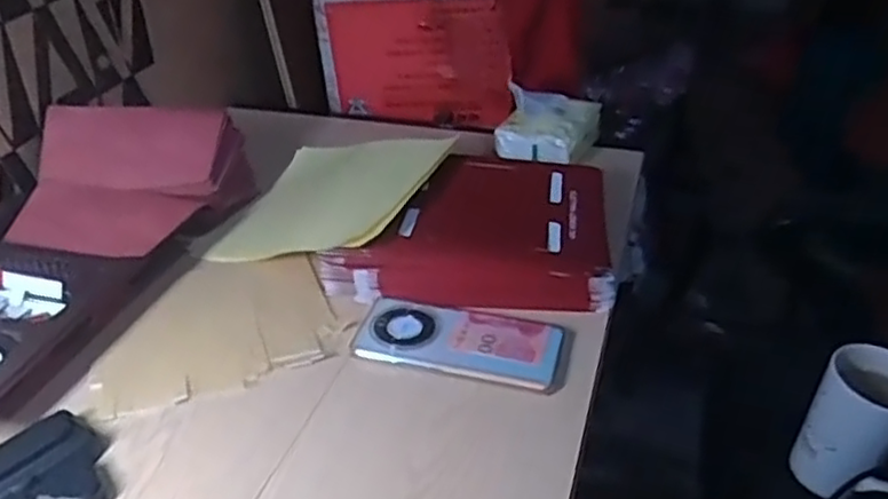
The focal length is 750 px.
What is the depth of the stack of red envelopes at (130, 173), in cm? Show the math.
Opposite edges: (35, 187), (256, 190)
True size ≈ 21.4 cm
Apparent size = √((256 − 35)² + (190 − 187)²) = 221 px
Depth = focal length × true size / apparent size = 750 × 21.4 / 221 = 72.6 cm
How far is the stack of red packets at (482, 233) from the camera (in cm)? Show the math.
Opposite edges: (315, 257), (611, 269)
True size ≈ 29.4 cm
Apparent size = √((611 − 315)² + (269 − 257)²) = 296 px
Depth = focal length × true size / apparent size = 750 × 29.4 / 296 = 74.5 cm
